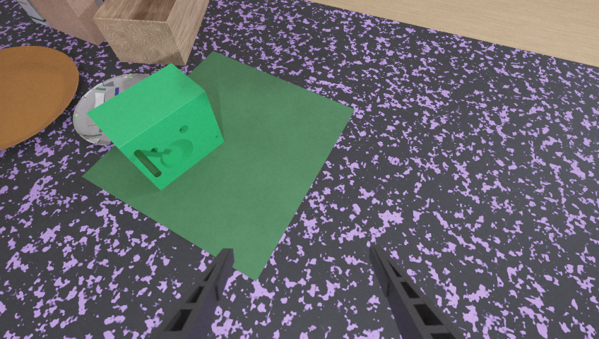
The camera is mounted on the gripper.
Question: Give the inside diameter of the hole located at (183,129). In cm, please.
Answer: 1.2

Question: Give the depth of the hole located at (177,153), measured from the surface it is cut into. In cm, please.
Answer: 0.9

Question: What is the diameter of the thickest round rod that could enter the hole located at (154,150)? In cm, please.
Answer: 1.0

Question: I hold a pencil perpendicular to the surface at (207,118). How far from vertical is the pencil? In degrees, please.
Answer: 90

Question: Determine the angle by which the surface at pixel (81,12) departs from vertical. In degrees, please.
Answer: 0

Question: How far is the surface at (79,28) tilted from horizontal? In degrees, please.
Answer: 90

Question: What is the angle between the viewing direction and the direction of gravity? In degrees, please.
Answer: 29

